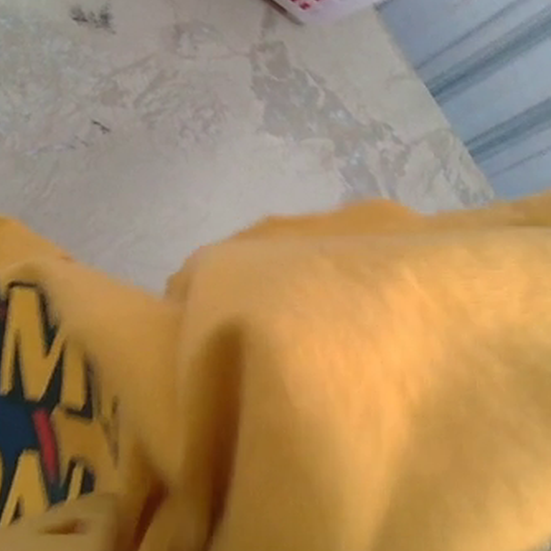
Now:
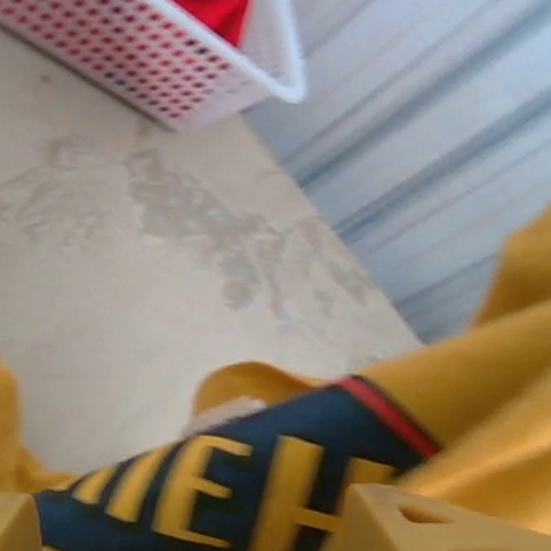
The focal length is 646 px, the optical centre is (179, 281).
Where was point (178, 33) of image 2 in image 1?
out of view
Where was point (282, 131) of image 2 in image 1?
[419, 32]
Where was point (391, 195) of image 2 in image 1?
[536, 111]
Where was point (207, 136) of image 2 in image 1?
[336, 32]
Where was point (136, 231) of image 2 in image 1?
[254, 129]
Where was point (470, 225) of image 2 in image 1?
out of view
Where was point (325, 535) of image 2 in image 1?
moved
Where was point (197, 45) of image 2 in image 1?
out of view
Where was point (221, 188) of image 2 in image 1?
[347, 90]
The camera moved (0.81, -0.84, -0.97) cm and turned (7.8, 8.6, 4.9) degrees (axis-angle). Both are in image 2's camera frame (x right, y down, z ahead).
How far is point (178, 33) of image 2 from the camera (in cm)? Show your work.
Same point in image 1: out of view, so can't triangulate
Depth ≈ 43.1 cm
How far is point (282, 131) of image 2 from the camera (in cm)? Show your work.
Same point in image 1: (419, 32)
Lens distortion: small
With the camera's turn undone = (419, 32) rotated by (-7.8, -8.6, -4.9) degrees = (290, 122)
Disparity in y = 122 - 131 = -9 px, too small to triangulate
Depth ≈ 70.7 cm
